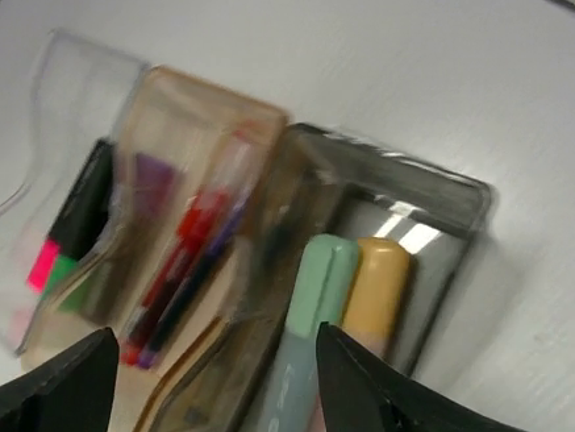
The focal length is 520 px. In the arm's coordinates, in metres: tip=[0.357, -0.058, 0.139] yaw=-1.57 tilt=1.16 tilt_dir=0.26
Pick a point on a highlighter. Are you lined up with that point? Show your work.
Highlighter: pixel (329, 258)
Where the gripper would land, going straight down: (348, 356)
Offset right in the picture ≈ 0.002 m
Offset up in the picture ≈ 0.042 m
Picture right, in the arm's axes = (cos(yaw), sin(yaw)) = (cos(-1.57), sin(-1.57)) = (0.001, -1.000)
Picture up, in the arm's axes = (-sin(yaw), cos(yaw)) = (1.000, 0.001)
Move = offset right · picture right + offset up · picture up = 0.002 · (0.001, -1.000) + 0.042 · (1.000, 0.001) = (0.042, -0.002) m
Target = tip + move = (0.357, -0.058) + (0.042, -0.002) = (0.399, -0.060) m
Distance to move = √(0.042² + (-0.002)²) = 0.042 m
Lined up (within 0.02 m)? 0.042 ≥ 0.02, so no
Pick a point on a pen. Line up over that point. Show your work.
Pen: pixel (233, 170)
Where the gripper would land, going straight down: (348, 356)
Offset right in the picture ≈ -0.045 m
Offset up in the picture ≈ 0.094 m
Picture right, in the arm's axes = (cos(yaw), sin(yaw)) = (cos(-1.57), sin(-1.57)) = (0.001, -1.000)
Picture up, in the arm's axes = (-sin(yaw), cos(yaw)) = (1.000, 0.001)
Move = offset right · picture right + offset up · picture up = -0.045 · (0.001, -1.000) + 0.094 · (1.000, 0.001) = (0.094, 0.045) m
Target = tip + move = (0.357, -0.058) + (0.094, 0.045) = (0.451, -0.013) m
Distance to move = √(0.094² + 0.045²) = 0.104 m
Lined up before moving (within 0.02 m)? 0.104 ≥ 0.02, so no
